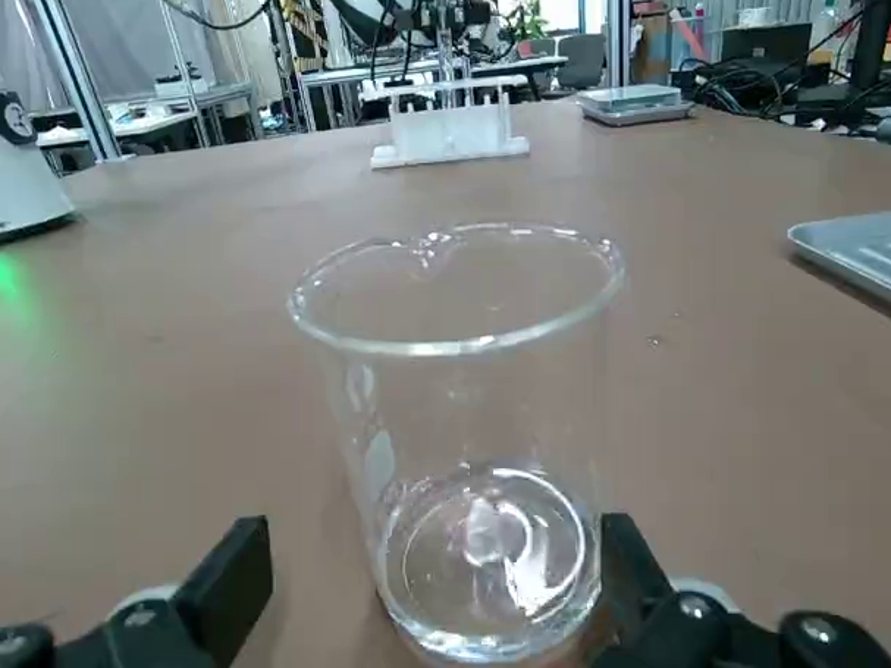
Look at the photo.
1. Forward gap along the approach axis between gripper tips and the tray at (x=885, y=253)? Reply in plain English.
About 7.8 inches.
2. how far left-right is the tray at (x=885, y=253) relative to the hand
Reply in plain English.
10.2 inches right or so.
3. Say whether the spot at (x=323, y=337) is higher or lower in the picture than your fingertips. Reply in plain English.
The spot at (x=323, y=337) is higher in the picture.
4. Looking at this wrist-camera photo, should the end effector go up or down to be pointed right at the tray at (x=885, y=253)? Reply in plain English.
Nudge it up.
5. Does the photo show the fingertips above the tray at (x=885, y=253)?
No.
